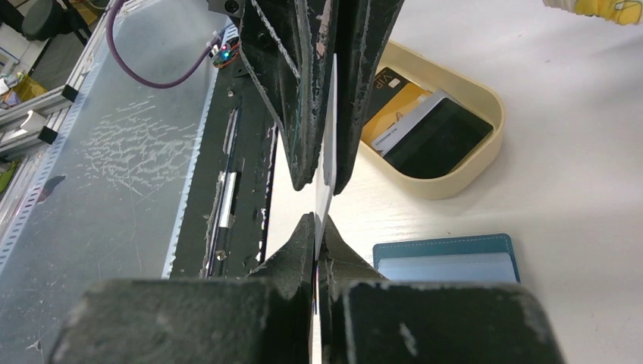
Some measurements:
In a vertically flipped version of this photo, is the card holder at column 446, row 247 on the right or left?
right

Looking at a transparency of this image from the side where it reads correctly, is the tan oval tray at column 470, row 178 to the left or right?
right

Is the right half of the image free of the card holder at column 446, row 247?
no

